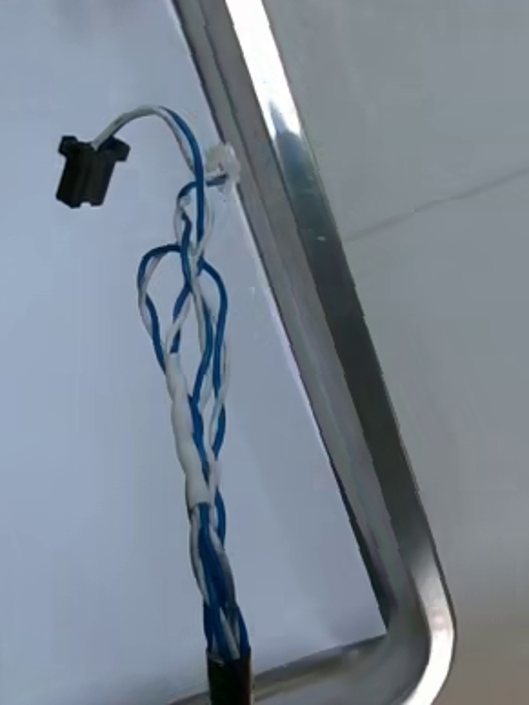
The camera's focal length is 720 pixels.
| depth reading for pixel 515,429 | 272 millimetres |
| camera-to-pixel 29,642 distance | 252 millimetres |
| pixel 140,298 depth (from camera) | 253 millimetres |
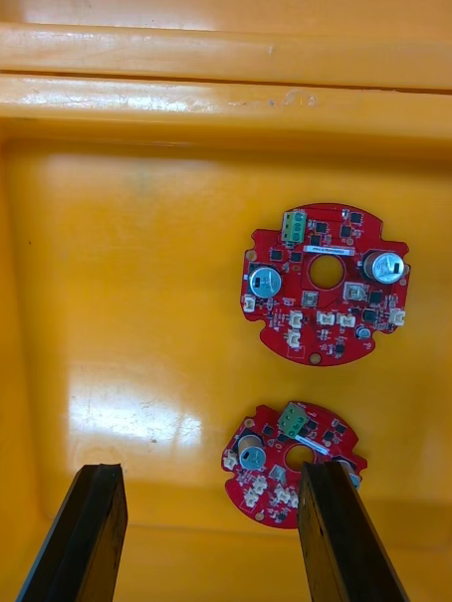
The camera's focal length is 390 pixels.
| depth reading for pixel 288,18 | 186 millimetres |
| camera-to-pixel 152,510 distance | 287 millimetres |
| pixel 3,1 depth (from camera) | 186 millimetres |
